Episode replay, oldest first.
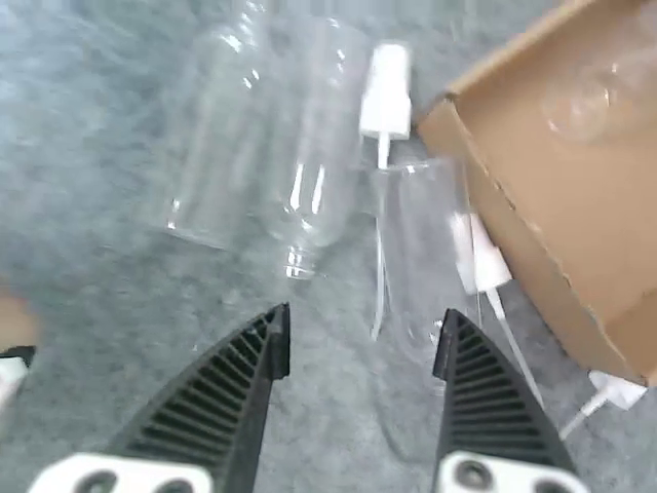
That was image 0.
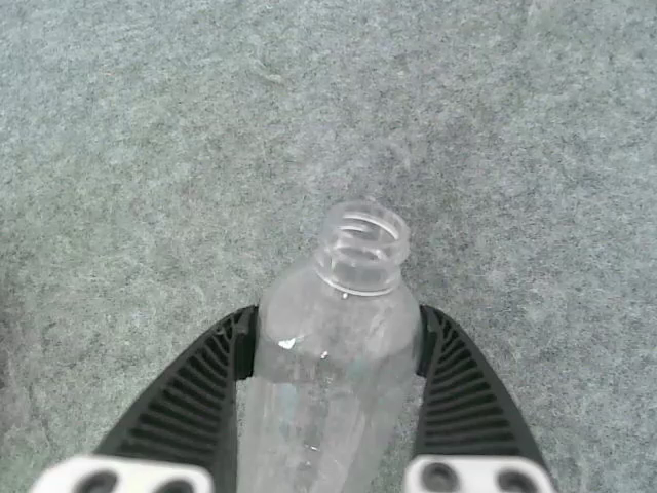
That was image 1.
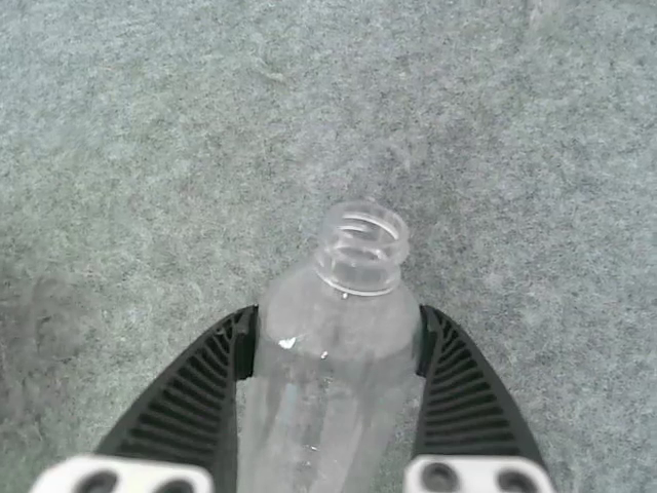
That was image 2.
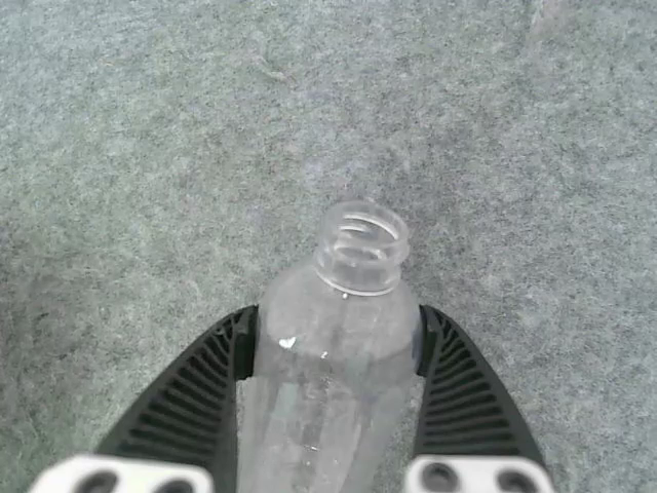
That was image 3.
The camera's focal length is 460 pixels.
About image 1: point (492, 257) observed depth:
0.237 meters.
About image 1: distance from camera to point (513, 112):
0.263 meters.
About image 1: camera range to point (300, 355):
0.128 meters.
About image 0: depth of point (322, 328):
0.240 meters.
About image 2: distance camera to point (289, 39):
0.302 meters.
